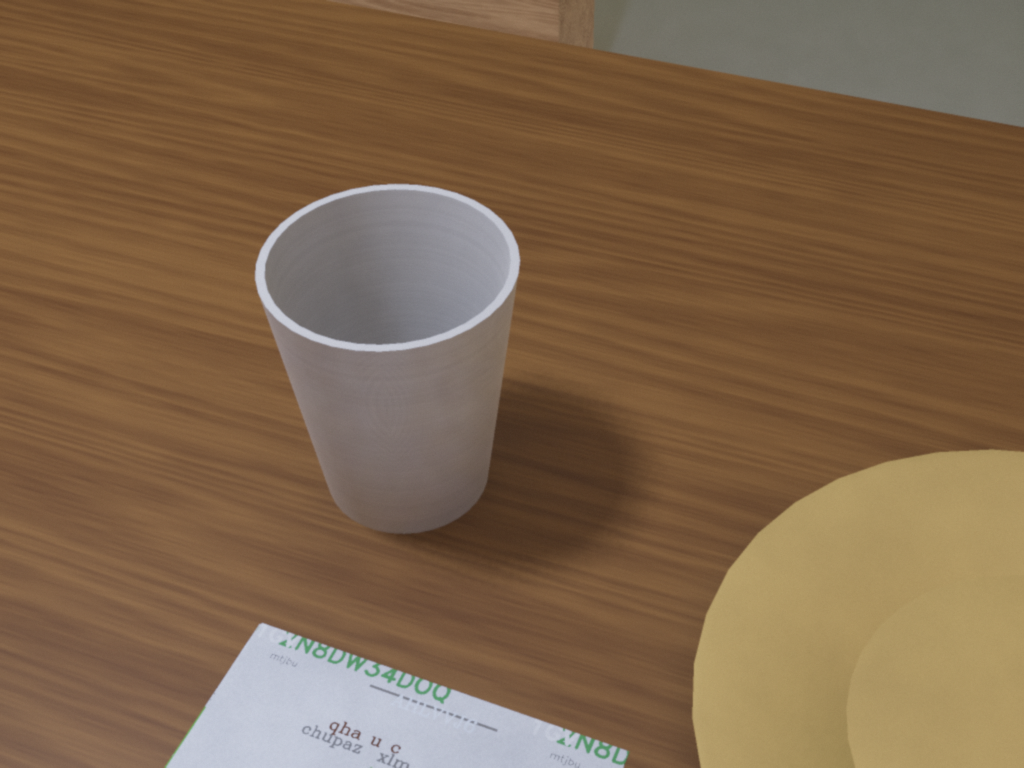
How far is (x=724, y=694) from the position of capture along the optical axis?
1.474ft

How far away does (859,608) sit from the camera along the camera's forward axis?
1.580ft

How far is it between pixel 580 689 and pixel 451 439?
9.5cm

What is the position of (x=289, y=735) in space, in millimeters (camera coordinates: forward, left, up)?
(440, 70, -110)

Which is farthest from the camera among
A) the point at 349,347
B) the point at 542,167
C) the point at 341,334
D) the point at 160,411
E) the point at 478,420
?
the point at 542,167

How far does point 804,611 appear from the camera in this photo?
47.6 centimetres

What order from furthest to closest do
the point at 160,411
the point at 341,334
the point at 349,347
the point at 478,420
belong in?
the point at 160,411
the point at 341,334
the point at 478,420
the point at 349,347

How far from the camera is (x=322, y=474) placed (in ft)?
1.77

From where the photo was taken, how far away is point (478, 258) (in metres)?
0.50

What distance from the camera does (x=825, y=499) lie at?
50.7 cm

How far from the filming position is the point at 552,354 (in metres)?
0.59

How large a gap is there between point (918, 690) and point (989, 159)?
32.1cm

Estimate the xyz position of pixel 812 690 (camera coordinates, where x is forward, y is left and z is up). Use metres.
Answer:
(0.457, -0.098, -0.100)

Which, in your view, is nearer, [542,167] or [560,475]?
[560,475]

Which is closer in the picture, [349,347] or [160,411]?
[349,347]

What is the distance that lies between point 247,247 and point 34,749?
26.2 cm

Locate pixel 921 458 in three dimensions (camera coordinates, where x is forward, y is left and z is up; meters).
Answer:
(0.520, -0.152, -0.028)

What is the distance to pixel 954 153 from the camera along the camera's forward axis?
2.253ft

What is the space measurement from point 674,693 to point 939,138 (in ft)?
1.18

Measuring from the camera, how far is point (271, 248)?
475 millimetres

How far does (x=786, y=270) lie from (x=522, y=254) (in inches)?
4.65

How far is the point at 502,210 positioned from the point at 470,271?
0.16 m

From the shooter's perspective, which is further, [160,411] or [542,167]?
[542,167]
